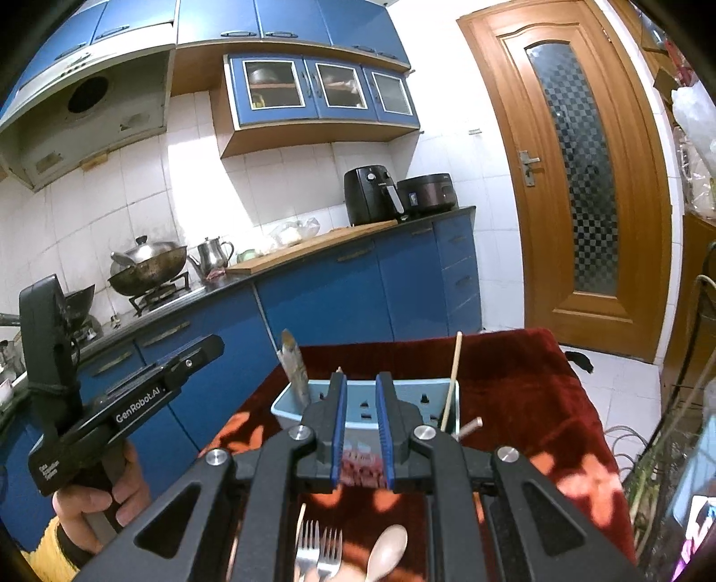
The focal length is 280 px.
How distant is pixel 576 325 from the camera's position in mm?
1104

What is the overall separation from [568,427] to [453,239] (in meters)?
1.206

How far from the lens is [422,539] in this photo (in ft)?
0.616

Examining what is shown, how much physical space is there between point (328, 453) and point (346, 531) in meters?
0.230

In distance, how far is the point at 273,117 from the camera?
83.9 centimetres

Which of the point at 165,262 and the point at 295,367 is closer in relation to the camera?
the point at 295,367

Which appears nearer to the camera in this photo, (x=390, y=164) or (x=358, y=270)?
(x=358, y=270)

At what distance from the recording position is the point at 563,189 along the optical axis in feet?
3.039

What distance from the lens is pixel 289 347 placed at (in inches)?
12.30

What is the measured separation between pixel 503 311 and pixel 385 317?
2.846ft

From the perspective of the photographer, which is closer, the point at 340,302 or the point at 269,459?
the point at 269,459

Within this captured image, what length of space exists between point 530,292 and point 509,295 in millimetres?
157

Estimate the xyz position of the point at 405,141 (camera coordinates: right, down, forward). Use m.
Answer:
(0.295, -1.075, 1.486)

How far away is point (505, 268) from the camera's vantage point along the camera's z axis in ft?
4.536

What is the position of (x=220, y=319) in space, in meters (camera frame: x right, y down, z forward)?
(-0.380, 0.024, 0.687)

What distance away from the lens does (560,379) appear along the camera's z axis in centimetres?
31.0

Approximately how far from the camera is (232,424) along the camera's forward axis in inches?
16.68

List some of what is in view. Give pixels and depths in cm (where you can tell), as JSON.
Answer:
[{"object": "pale spoon", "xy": [387, 553]}, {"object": "short grey handle", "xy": [470, 425]}, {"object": "worn metal blade-like utensil", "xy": [293, 365], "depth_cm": 31.1}, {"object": "light-blue utensil holder", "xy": [358, 410], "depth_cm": 30.4}, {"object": "thin wooden stick", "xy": [452, 383], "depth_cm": 25.1}]
